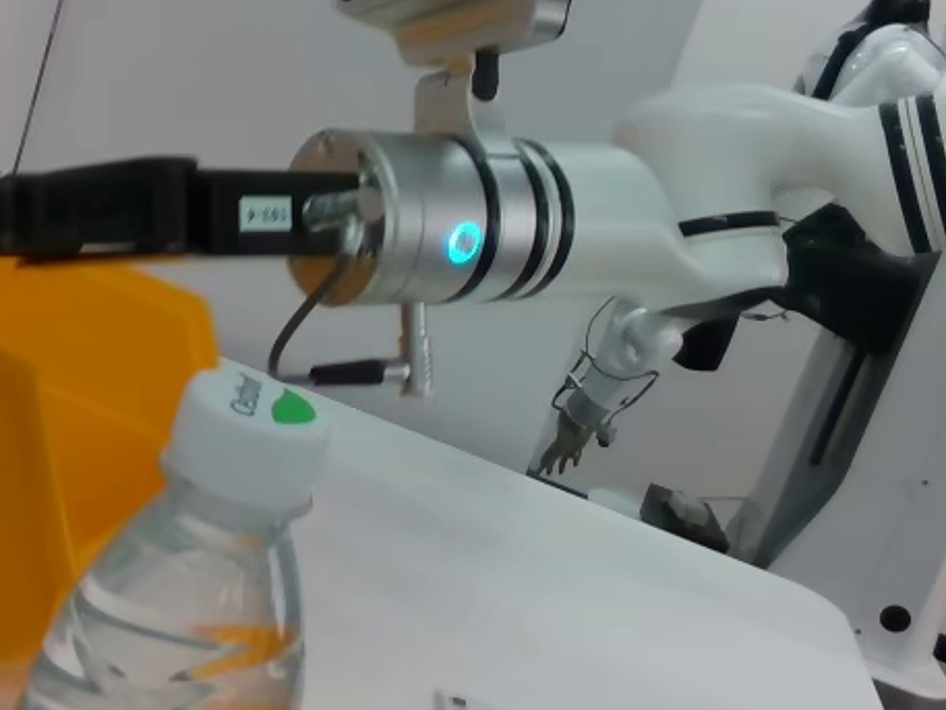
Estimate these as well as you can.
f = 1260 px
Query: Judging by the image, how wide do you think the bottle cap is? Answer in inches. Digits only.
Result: 1.2
